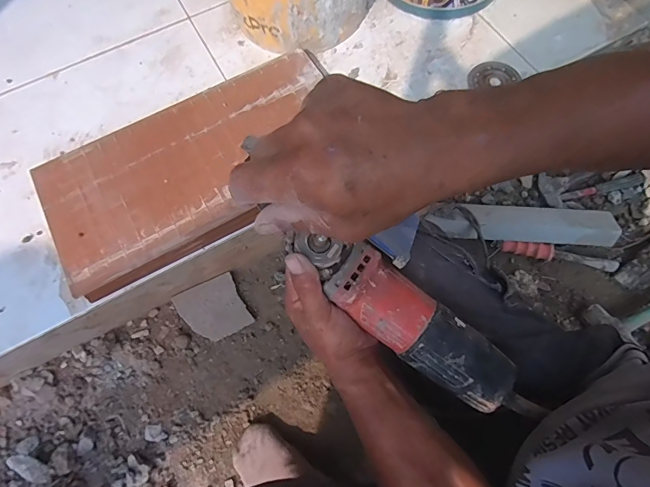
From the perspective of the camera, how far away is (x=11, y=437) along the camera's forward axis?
689mm

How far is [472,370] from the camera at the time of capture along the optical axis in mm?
360

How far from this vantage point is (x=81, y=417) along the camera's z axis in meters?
0.700

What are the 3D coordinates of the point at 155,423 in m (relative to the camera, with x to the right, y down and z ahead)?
(-0.277, 0.298, 0.695)

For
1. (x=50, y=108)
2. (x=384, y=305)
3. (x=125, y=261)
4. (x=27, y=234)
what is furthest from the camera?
(x=50, y=108)

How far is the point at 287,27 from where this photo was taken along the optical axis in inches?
29.27

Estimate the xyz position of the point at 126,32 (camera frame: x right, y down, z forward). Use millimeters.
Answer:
(-411, -440, 879)

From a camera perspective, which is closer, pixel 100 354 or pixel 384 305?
pixel 384 305

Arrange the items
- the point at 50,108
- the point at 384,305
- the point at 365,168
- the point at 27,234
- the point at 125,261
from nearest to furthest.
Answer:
1. the point at 365,168
2. the point at 384,305
3. the point at 125,261
4. the point at 27,234
5. the point at 50,108

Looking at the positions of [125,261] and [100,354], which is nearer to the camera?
[125,261]

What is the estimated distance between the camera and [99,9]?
0.906 m

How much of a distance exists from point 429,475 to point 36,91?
0.943m

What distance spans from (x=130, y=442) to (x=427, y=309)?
0.578 meters

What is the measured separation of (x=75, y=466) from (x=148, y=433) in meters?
0.106

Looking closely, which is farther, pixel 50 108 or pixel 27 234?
pixel 50 108

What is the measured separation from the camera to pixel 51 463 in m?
0.654

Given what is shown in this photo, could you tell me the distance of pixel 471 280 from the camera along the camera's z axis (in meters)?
0.433

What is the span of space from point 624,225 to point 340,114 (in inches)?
31.07

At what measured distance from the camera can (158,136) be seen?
2.313 ft

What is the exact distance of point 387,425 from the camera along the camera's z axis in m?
0.340

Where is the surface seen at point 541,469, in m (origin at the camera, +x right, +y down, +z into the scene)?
(0.160, 0.167, 0.294)

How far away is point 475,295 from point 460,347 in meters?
0.084

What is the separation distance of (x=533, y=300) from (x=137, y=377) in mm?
704
